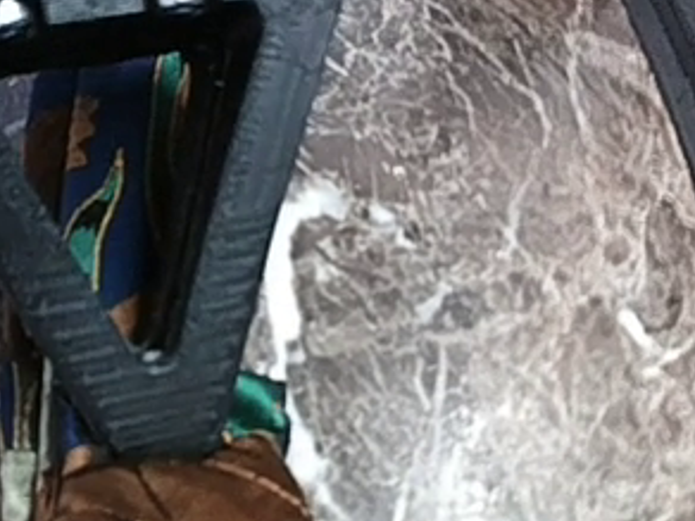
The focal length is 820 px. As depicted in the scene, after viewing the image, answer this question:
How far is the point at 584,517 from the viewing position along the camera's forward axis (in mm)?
133

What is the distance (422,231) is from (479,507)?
0.057m

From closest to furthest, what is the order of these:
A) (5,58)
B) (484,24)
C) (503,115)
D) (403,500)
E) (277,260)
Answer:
(5,58) → (403,500) → (277,260) → (503,115) → (484,24)

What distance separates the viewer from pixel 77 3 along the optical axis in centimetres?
8.6

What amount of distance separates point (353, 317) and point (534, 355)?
0.035 metres

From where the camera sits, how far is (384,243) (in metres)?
0.160

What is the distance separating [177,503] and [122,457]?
11 mm

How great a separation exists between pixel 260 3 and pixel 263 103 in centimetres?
1.3

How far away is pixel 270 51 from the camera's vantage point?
0.098m

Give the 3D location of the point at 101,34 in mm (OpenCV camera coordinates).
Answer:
(-30, -29, 97)

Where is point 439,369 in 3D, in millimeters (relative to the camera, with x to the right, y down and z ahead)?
(17, 19, 145)

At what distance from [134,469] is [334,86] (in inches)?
4.31

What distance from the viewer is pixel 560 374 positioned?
5.88 inches

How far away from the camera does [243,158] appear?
0.102 m

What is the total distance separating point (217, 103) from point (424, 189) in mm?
74

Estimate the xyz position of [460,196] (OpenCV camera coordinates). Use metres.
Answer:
(0.024, -0.013, 0.171)

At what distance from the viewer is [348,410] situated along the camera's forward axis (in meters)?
0.137

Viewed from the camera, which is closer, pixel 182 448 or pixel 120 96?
pixel 182 448

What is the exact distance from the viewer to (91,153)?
0.133 meters

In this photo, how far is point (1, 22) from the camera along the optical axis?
0.274 ft

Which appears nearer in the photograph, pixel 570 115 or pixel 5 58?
pixel 5 58

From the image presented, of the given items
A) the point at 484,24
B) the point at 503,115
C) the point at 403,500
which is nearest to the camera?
the point at 403,500
